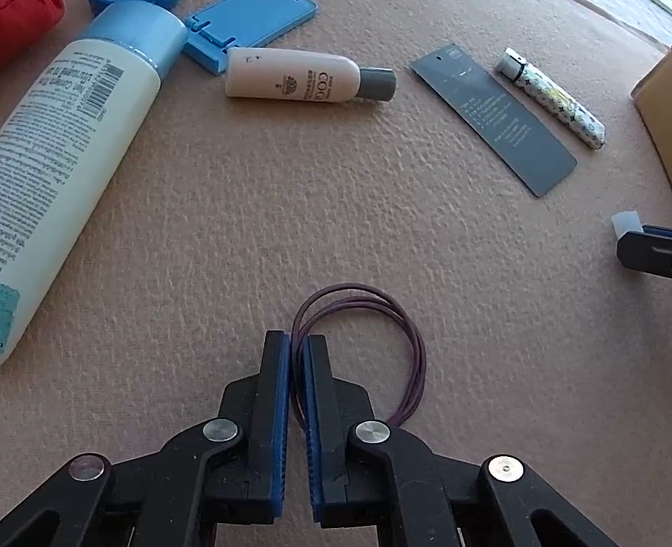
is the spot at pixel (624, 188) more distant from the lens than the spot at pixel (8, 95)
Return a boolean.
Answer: true
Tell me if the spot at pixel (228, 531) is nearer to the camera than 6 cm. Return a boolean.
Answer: false
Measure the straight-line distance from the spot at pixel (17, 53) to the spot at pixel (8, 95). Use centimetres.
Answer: 2
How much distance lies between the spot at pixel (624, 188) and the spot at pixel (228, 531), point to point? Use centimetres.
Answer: 27
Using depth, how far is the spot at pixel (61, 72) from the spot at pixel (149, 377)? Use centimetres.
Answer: 11
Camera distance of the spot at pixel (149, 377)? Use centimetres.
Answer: 12
